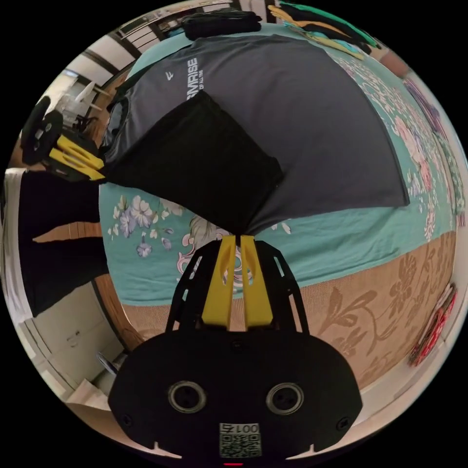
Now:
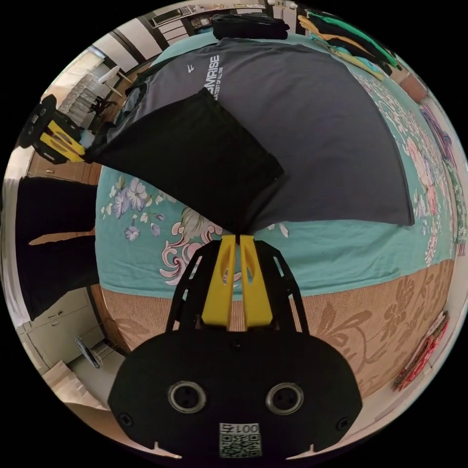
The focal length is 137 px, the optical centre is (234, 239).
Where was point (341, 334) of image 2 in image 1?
[350, 314]
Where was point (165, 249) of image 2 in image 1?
[179, 260]
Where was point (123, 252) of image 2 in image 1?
[138, 269]
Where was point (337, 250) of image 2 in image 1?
[337, 239]
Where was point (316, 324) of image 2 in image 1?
[325, 308]
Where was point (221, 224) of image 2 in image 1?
[228, 229]
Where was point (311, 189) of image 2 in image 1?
[307, 185]
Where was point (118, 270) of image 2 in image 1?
[136, 285]
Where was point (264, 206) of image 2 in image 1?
[265, 208]
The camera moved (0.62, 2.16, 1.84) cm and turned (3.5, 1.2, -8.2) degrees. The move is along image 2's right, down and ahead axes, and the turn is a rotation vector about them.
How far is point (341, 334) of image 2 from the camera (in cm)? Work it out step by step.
Same point in image 1: (350, 314)
Lens distortion: too large to triangulate
Depth by eye ≈ 21.9 cm
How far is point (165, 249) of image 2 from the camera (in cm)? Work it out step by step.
Same point in image 1: (179, 260)
Lens distortion: too large to triangulate
Depth by eye ≈ 22.8 cm
